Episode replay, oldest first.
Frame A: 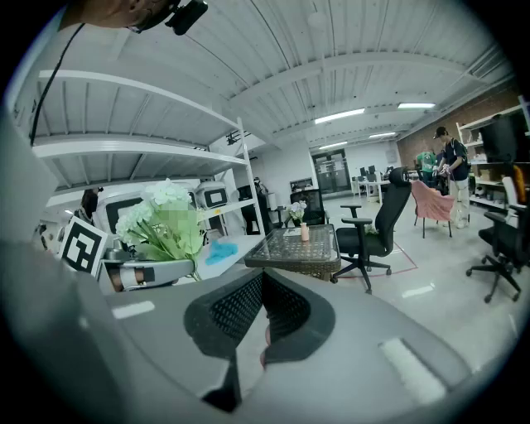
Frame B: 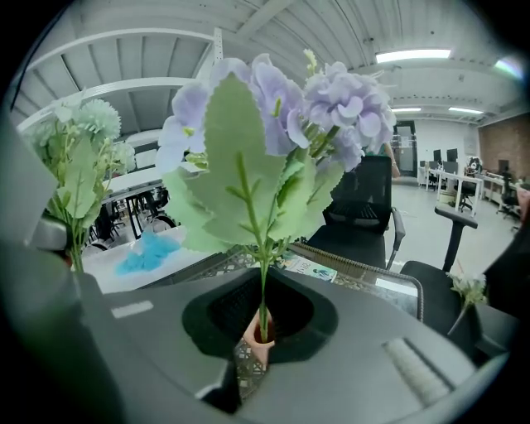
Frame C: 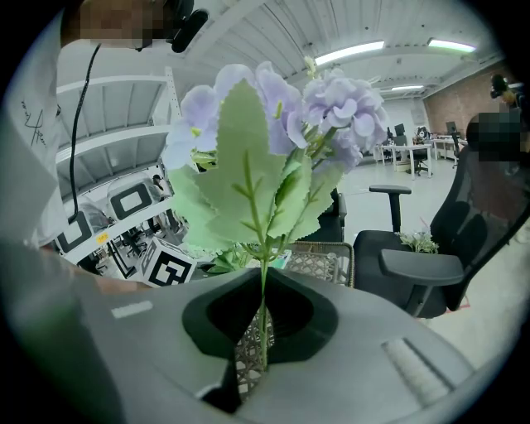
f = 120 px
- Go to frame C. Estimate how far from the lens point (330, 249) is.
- approx. 44 cm
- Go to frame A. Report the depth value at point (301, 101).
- approx. 219 cm
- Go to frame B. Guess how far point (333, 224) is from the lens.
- approx. 92 cm
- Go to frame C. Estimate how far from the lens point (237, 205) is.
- approx. 8 cm
